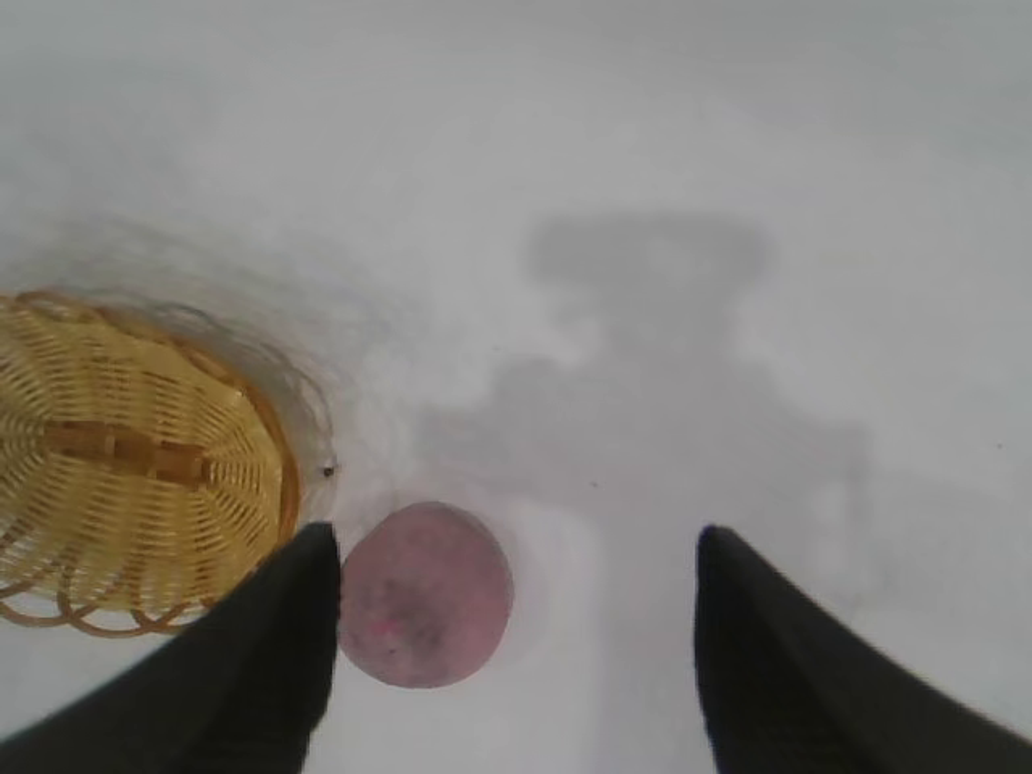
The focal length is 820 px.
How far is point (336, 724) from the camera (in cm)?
35.4
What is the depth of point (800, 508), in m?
0.325
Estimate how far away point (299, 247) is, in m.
0.358
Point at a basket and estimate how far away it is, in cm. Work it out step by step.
Location: (152, 482)
Edge pixels: (149, 323), (149, 631)
Size in pixels = 631 − 323 = 308 px
Actual size ≈ 12.7 cm
Distance = focal length × actual size / size in pixels = 820 × 12.7 / 308 = 33.8 cm
